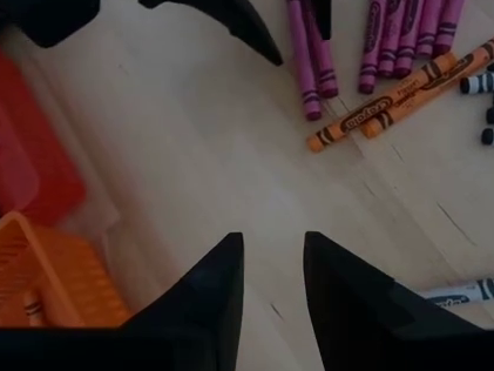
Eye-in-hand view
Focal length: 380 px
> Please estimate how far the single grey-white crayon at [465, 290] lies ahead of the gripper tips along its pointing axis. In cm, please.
approximately 5.6 cm
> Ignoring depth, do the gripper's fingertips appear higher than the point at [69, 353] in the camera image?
yes
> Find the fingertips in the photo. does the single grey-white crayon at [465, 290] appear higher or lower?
lower
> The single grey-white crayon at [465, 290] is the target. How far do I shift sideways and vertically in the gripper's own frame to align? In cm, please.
right: 9.8 cm; down: 5.9 cm
